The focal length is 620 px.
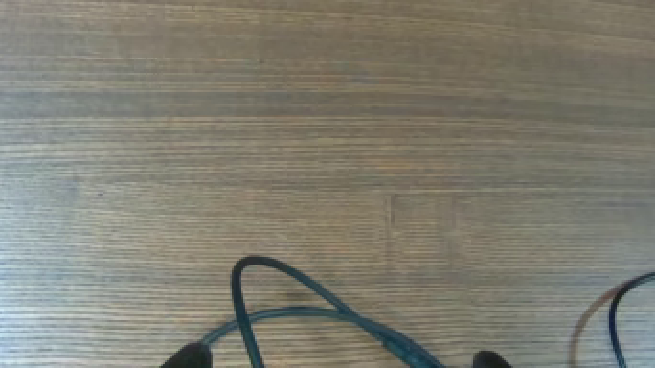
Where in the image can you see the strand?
[292,282]

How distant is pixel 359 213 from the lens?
341 mm

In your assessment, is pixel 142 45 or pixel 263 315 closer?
pixel 263 315

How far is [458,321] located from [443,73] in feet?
0.481

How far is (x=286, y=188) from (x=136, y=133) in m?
0.083

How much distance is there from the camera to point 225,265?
32.0 centimetres

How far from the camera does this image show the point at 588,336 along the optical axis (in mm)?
349

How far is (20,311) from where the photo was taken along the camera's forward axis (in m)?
0.295

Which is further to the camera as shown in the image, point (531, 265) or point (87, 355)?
point (531, 265)

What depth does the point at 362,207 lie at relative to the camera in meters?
0.342

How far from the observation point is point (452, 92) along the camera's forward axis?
1.223 feet

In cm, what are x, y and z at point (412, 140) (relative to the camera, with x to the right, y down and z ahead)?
(5.0, -2.5, 35.9)

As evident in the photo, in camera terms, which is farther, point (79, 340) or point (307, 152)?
point (307, 152)

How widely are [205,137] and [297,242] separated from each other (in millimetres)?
75

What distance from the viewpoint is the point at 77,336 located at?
0.297m

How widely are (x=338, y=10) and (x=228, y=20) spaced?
0.066 m

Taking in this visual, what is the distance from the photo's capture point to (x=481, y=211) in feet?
1.169

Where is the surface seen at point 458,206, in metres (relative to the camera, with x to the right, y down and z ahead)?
(0.075, 0.012, 0.354)
